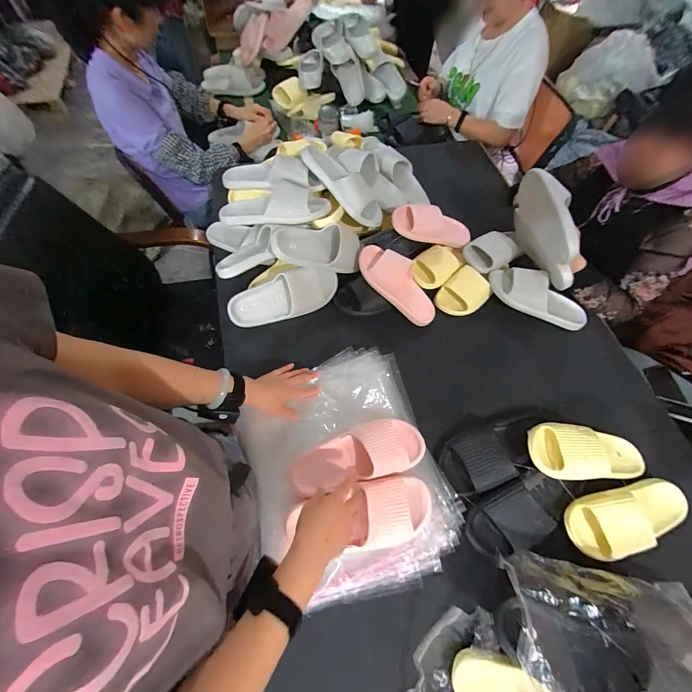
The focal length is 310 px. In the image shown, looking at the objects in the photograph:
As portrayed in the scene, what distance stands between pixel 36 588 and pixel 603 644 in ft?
2.06

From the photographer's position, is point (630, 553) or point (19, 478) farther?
point (630, 553)

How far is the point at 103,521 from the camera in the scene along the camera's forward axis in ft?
0.72

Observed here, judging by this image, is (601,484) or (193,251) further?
(193,251)

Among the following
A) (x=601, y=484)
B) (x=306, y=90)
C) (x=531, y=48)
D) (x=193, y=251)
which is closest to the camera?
(x=601, y=484)

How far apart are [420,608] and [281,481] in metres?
0.32

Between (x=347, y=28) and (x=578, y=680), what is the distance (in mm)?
2054

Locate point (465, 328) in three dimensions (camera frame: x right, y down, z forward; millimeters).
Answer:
(306, -45, 783)

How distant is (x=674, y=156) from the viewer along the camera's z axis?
0.72m

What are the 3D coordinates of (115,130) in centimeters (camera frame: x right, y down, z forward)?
(-74.1, -69.4, 98.1)

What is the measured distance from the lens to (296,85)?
128.8 centimetres

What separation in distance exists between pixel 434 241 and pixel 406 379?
0.38m

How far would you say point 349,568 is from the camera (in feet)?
1.72

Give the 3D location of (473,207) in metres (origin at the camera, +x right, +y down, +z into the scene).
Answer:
(0.431, -0.472, 1.036)

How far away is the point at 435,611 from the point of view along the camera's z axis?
0.52 meters

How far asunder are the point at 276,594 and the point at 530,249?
0.96m

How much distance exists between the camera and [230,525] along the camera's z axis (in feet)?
1.27

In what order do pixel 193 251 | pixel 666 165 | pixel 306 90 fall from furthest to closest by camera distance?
pixel 193 251, pixel 306 90, pixel 666 165

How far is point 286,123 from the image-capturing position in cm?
124.6

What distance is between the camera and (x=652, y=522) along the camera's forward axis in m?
0.58

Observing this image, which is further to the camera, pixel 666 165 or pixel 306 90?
pixel 306 90

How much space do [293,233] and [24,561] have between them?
26.14 inches

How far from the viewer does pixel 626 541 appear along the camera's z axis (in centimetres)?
54.7
